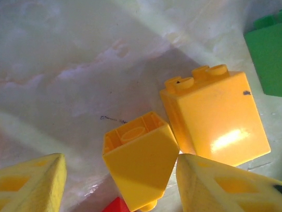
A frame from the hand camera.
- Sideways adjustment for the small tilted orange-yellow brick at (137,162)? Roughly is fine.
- 7 mm to the right
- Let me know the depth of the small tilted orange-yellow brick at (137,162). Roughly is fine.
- 87 mm
